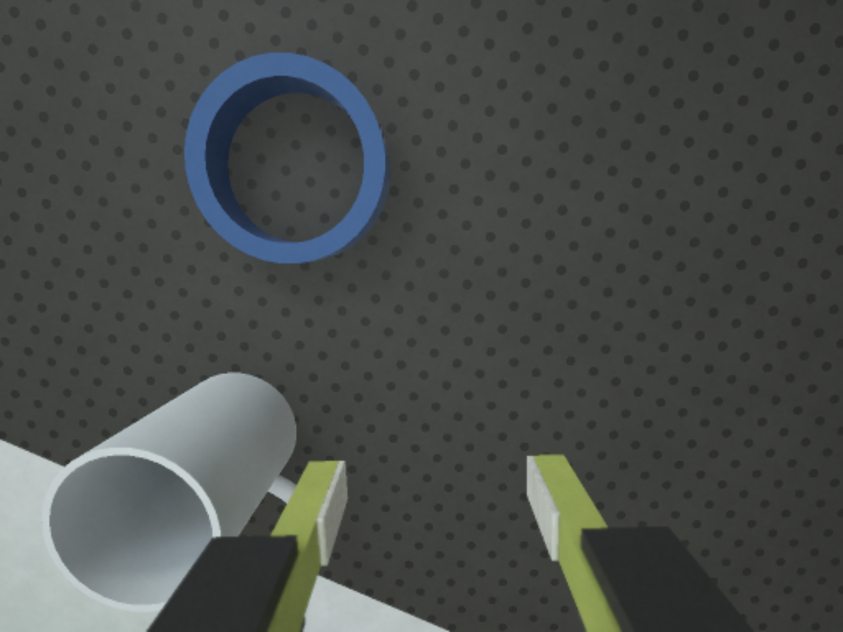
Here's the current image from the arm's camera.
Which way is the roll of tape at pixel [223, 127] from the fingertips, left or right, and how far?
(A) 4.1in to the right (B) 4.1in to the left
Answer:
(B) 4.1in to the left
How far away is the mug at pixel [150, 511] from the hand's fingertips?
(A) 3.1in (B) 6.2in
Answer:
(B) 6.2in
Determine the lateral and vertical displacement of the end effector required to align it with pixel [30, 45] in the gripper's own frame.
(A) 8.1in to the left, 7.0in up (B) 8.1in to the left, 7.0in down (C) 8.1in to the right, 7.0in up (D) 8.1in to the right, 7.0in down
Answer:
(A) 8.1in to the left, 7.0in up
